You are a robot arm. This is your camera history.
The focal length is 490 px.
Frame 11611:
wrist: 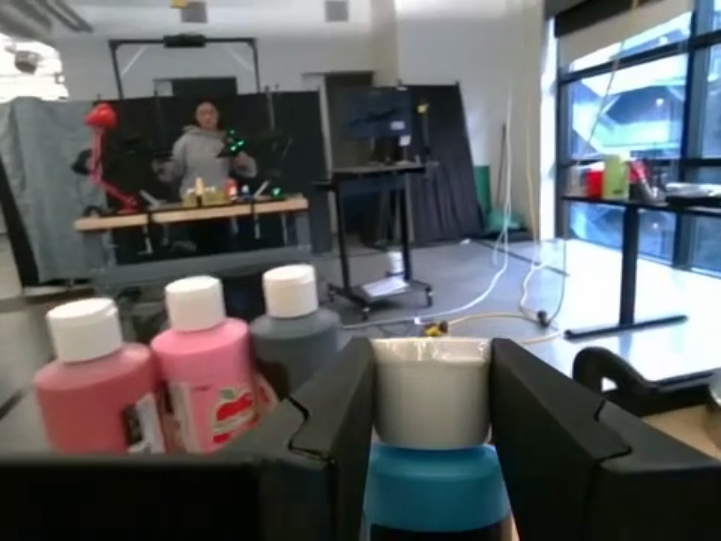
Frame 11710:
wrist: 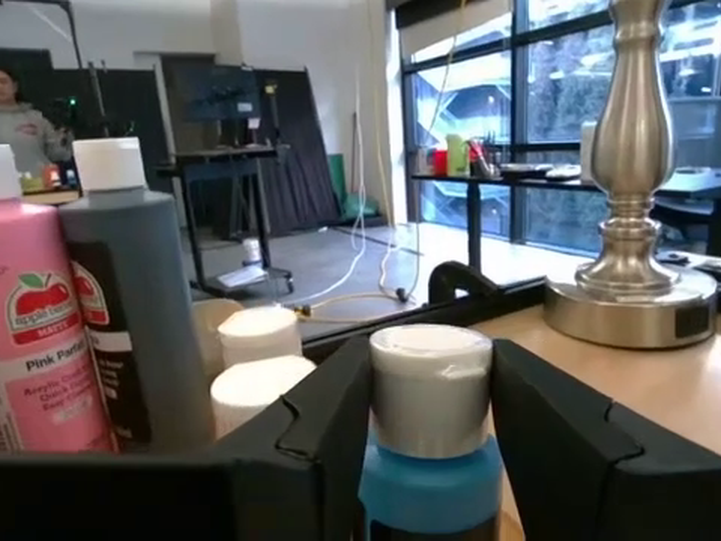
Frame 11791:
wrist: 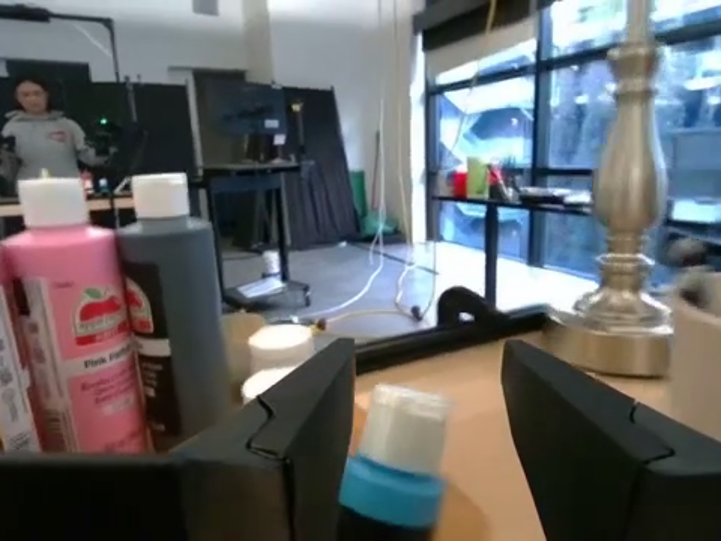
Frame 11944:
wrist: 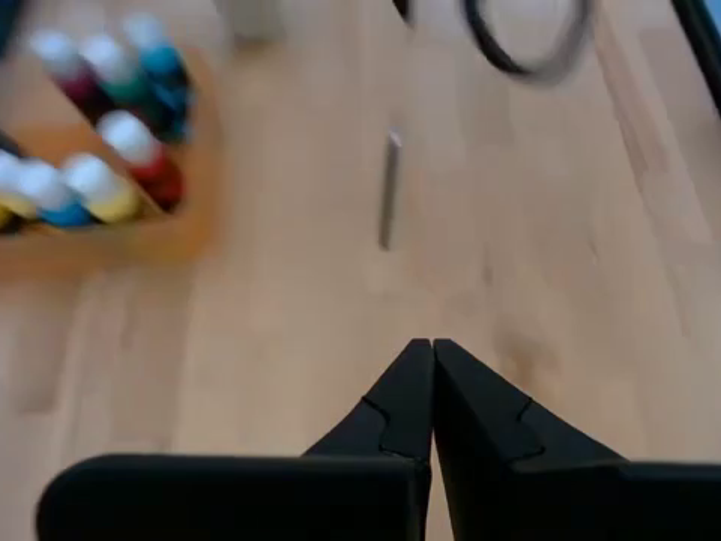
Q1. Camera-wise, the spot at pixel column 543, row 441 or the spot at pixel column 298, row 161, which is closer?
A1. The spot at pixel column 543, row 441.

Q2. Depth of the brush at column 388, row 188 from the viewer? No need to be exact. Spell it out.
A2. Forty-three centimetres.

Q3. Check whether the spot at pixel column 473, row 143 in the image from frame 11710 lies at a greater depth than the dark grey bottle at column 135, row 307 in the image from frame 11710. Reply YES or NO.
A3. YES.

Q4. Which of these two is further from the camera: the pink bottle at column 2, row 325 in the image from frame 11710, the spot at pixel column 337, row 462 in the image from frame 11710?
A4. The pink bottle at column 2, row 325 in the image from frame 11710.

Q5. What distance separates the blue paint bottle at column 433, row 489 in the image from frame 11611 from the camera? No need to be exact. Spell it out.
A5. Nine centimetres.

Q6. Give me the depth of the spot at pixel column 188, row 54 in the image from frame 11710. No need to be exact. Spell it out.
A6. Four hundred seventy-two centimetres.

